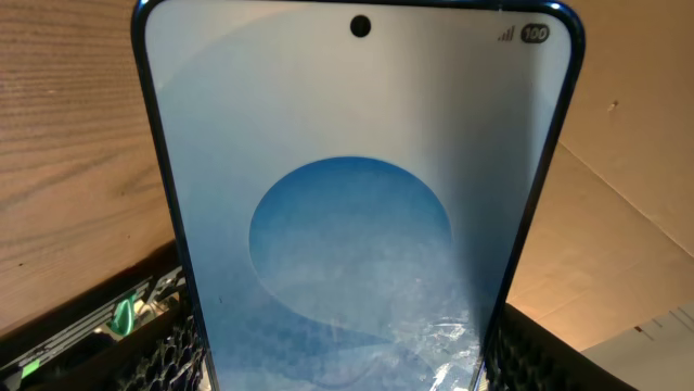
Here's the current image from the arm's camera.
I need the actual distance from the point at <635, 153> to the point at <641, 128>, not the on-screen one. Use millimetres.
about 50 mm

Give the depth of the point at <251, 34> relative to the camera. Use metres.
about 0.060 m

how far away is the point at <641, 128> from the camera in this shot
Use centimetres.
about 68.7 cm

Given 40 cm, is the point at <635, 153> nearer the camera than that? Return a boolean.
false

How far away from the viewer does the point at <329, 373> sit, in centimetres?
about 9.4 cm

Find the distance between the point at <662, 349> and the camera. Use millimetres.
about 2887 mm

